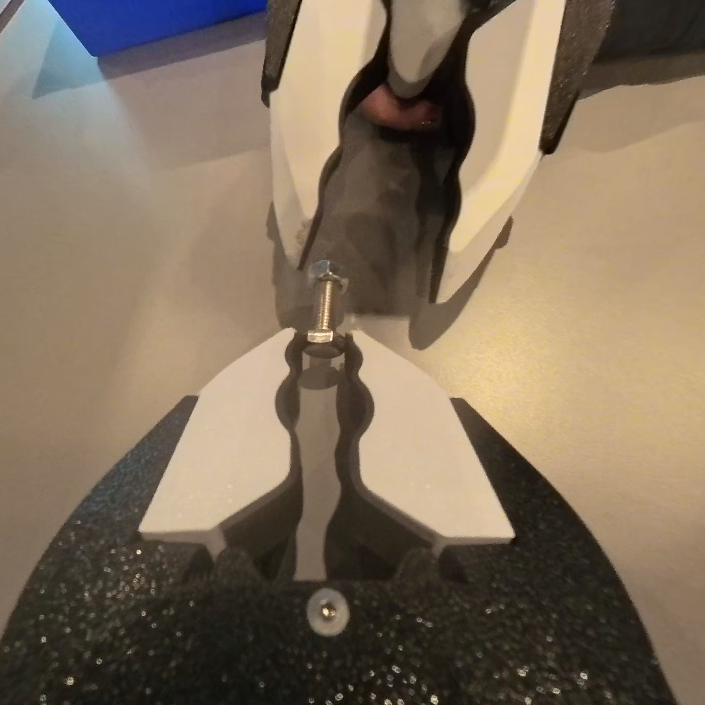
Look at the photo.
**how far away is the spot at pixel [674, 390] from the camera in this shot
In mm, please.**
141 mm

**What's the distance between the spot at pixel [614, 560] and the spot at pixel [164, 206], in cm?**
26.6 cm

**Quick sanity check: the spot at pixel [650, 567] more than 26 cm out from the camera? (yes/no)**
no

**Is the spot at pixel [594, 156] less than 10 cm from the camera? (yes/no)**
no

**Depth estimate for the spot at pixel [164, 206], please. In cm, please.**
20.9 cm

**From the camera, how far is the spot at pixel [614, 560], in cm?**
12.2 cm

